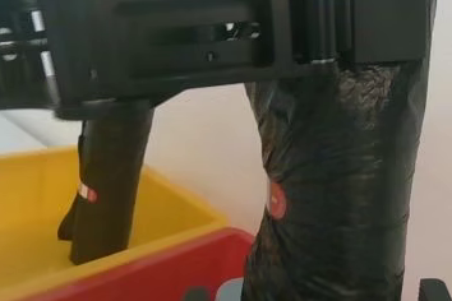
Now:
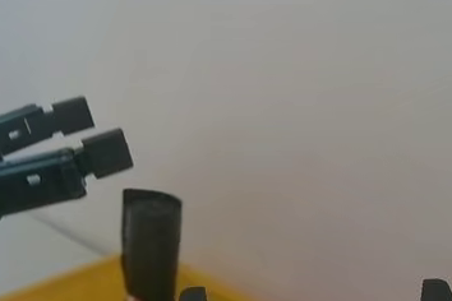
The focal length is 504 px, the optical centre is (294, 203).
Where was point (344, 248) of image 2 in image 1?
hidden
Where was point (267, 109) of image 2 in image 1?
out of view
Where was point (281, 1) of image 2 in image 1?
out of view
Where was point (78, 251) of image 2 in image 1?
[34, 146]
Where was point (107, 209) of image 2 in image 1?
hidden
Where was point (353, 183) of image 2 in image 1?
hidden
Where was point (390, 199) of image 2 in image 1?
hidden
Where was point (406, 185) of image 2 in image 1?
hidden
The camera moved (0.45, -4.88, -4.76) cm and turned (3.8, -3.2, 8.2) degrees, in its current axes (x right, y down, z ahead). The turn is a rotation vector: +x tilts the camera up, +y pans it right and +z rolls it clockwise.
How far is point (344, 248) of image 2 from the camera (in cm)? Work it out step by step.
Match in image 1: hidden, so can't triangulate
Depth by eye ≈ 45.2 cm
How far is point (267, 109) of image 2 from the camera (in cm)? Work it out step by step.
Match in image 1: out of view, so can't triangulate
Depth by eye ≈ 46.6 cm
